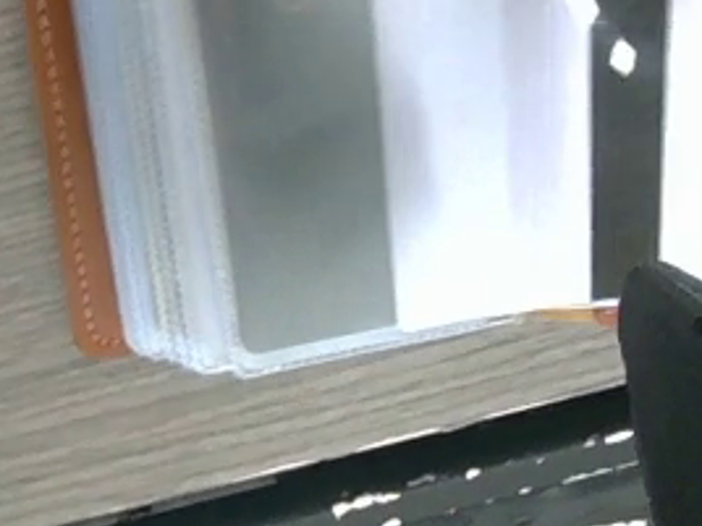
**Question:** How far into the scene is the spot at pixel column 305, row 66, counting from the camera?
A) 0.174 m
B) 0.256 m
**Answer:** A

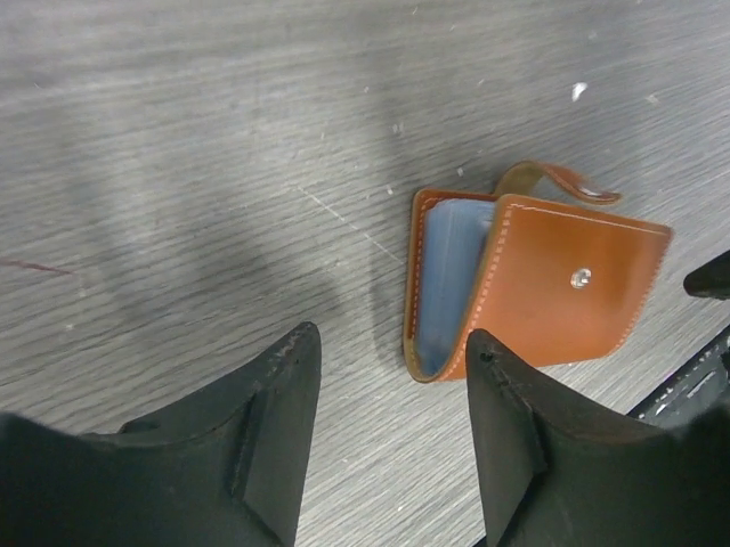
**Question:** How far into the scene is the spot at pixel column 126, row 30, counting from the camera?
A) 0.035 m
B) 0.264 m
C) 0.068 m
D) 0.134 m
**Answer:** D

